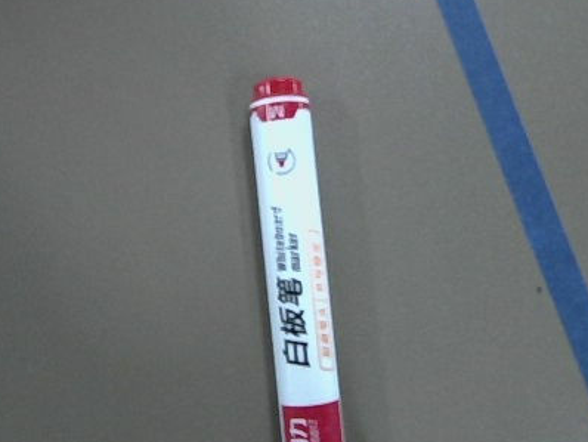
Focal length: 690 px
the spot at pixel column 293, row 234 range from camera: 16.0 cm
the spot at pixel column 197, row 59 range from camera: 17.9 cm
the spot at pixel column 402, row 266 range from camera: 17.9 cm
the spot at pixel column 587, row 212 range from camera: 18.2 cm
the spot at pixel column 302, row 416 range from camera: 15.8 cm
the spot at pixel column 244, row 408 range from camera: 17.4 cm
